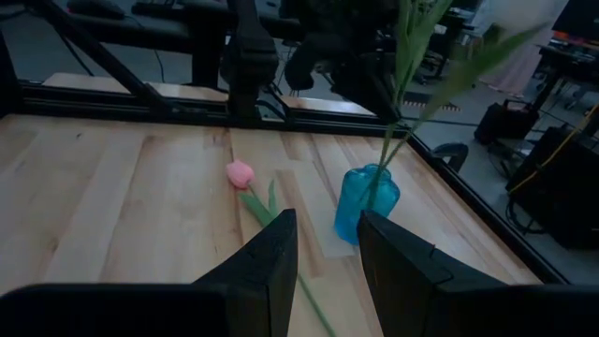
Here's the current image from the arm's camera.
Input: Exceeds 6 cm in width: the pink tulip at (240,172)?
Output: no
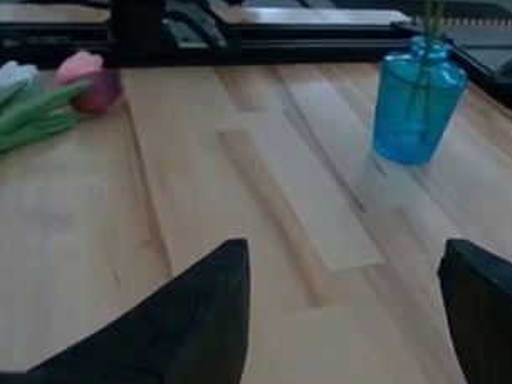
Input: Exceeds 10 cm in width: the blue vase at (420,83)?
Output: no
